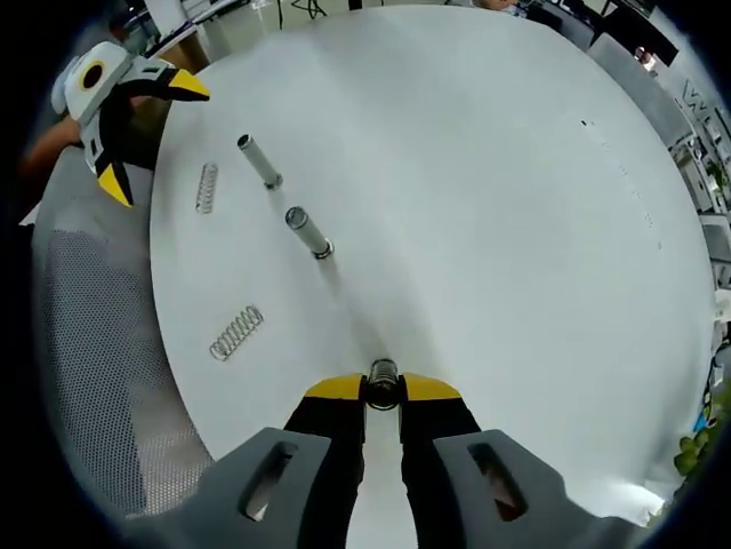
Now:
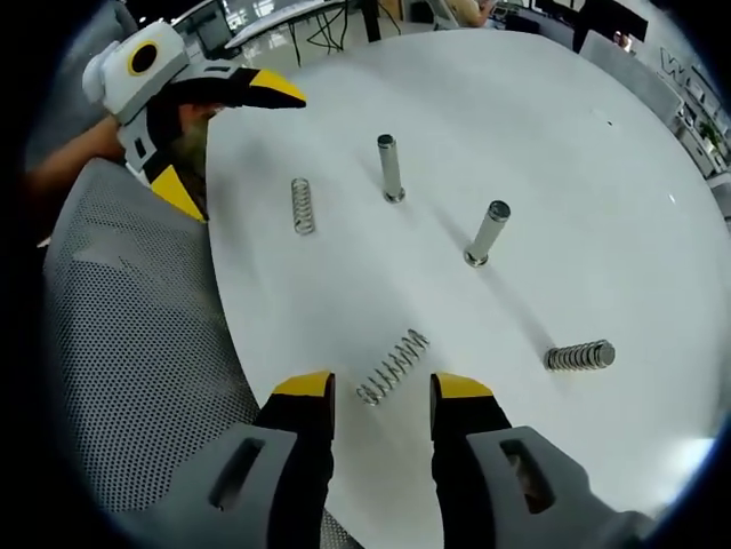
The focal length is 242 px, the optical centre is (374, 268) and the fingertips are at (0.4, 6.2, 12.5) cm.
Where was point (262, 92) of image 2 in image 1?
[177, 90]
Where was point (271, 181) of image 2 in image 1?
[200, 156]
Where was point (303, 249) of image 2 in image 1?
[200, 227]
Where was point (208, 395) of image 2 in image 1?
[136, 336]
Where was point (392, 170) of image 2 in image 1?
[259, 165]
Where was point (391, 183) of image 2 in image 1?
[265, 174]
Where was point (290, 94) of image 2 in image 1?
[197, 91]
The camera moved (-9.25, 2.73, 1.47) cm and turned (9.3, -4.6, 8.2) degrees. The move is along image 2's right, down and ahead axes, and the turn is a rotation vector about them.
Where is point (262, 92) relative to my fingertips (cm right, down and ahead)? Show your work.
Match in image 1: (177, 90)
Lens distortion: too large to triangulate
Depth ≈ 13.2 cm
Right of the camera ≈ -8.5 cm
Down from the camera ≈ -13.3 cm
From the fingertips = (right, down, depth) - fingertips = (-8.5, -13.3, 13.2) - (0.4, 6.2, 12.5) = (-8.9, -19.5, 0.7) cm
Would closing now pinch that exact spot? no
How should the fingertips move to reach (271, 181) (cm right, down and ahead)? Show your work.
Match in image 1: (200, 156)
Lens distortion: too large to triangulate
Depth ≈ 21.7 cm
Right of the camera ≈ -10.4 cm
Down from the camera ≈ -8.8 cm
From the fingertips = (right, down, depth) - fingertips = (-10.4, -8.8, 21.7) - (0.4, 6.2, 12.5) = (-10.8, -15.0, 9.2) cm
Would closing now pinch that exact spot? no
